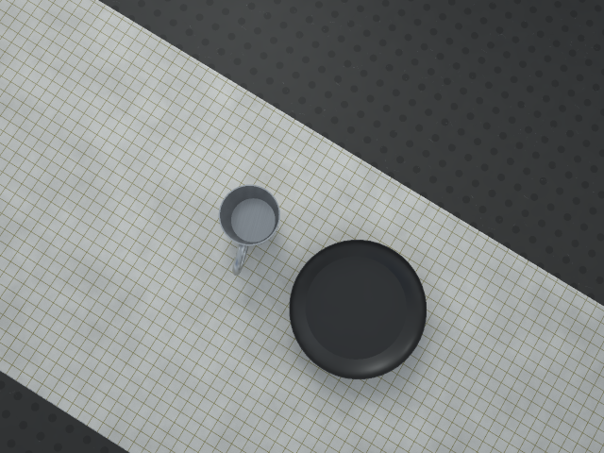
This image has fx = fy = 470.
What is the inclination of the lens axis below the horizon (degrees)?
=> Approx. 84 deg
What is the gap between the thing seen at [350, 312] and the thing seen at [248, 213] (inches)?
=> Approx. 2 inches
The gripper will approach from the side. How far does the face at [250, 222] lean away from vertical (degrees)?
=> Approx. 90 deg
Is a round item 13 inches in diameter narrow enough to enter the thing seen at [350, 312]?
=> No
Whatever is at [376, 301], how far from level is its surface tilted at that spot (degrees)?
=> Approx. 0 deg
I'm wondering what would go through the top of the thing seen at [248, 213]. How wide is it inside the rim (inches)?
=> Approx. 3 inches
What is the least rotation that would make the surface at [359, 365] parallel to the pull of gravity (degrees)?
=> Approx. 60 deg
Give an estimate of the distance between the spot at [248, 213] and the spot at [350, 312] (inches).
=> Approx. 8 inches
